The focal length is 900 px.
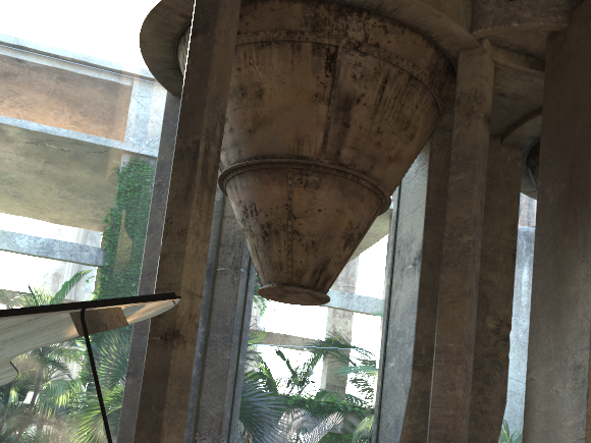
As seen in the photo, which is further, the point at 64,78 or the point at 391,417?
the point at 64,78

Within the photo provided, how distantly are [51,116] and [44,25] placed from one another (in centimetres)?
2506

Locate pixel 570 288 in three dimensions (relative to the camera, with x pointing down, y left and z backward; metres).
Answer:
(0.61, -2.53, -8.10)

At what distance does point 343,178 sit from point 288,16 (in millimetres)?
1709

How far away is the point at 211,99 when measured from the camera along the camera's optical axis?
876cm

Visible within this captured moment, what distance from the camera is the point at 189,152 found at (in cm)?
862

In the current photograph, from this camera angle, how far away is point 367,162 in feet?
32.3

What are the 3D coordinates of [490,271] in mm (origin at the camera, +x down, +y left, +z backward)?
(635, -2530, -11505)

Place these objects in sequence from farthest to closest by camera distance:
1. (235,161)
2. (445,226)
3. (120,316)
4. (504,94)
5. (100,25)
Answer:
(100,25), (504,94), (235,161), (445,226), (120,316)

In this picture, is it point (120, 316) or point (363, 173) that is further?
point (363, 173)

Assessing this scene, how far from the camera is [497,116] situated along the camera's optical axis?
37.9 feet

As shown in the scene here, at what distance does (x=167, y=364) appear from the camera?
7.95 metres

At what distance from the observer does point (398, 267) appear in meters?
12.0

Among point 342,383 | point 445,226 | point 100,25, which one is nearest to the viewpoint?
point 445,226

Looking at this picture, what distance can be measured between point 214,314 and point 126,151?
37458mm

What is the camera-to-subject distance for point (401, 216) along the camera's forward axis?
484 inches

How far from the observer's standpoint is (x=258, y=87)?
970cm

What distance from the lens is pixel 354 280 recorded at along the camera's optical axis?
55.5 meters

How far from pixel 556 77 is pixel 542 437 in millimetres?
3696

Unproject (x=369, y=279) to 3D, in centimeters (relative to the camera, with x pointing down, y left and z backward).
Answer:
(169, -216, -2626)

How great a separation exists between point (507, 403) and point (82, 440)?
895 inches

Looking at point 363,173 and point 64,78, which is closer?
point 363,173

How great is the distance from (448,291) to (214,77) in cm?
309
